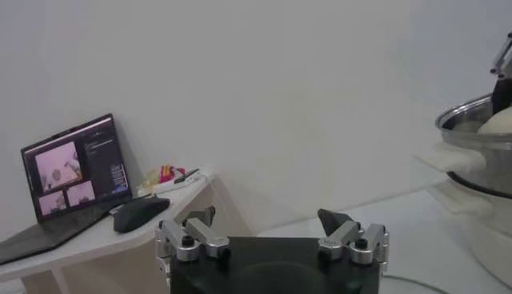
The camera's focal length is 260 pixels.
Would you say the dark mouse is wider than 2 centimetres? Return a boolean. -> true
Depth of the dark mouse from the viewer (centimetres)? -> ~46.6 centimetres
Please give distance of the laptop located at [75, 171] from the dark mouse located at [134, 214]. In centimetres, please. -> ~44.6 centimetres
